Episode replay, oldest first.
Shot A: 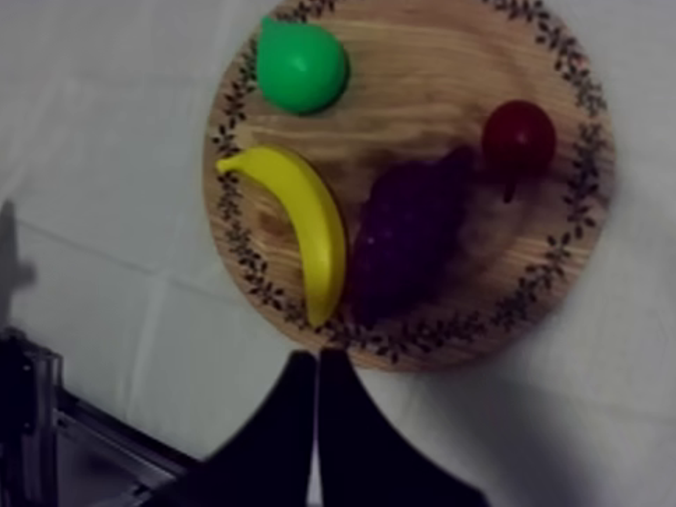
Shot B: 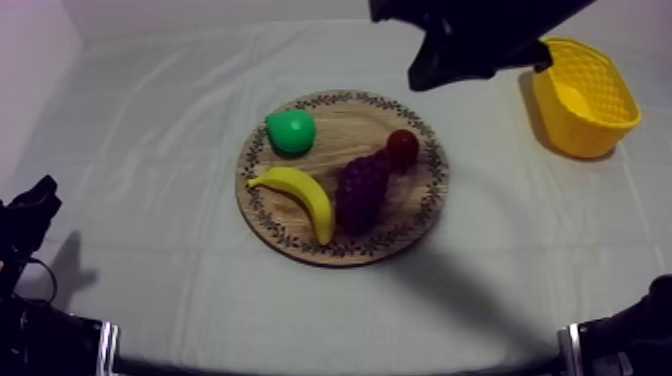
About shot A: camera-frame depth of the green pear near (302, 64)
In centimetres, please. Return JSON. {"answer_cm": 35.1}
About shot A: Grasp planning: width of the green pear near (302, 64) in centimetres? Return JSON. {"answer_cm": 6.6}
